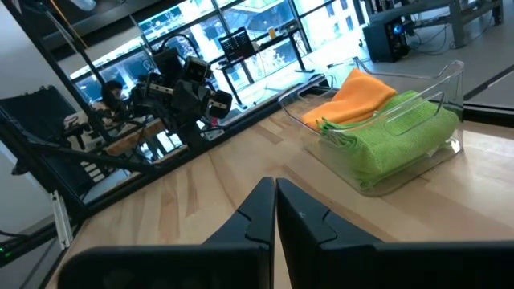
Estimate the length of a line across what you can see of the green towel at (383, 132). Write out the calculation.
Physical size ≈ 12.3 cm
Edge pixels: (344, 156), (432, 103)
Size in the image = √((432 - 344)² + (156 - 103)²) = 103 px
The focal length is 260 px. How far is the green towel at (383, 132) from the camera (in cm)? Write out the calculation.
Depth = focal length · physical size / size in the image = 260 · 12.3 / 103 = 31.0 cm
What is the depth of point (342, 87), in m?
0.431
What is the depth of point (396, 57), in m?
3.460
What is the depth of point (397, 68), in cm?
318.4
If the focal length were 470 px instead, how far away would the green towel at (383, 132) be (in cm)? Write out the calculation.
Depth = focal length · physical size / size in the image = 470 · 12.3 / 103 = 56.1 cm
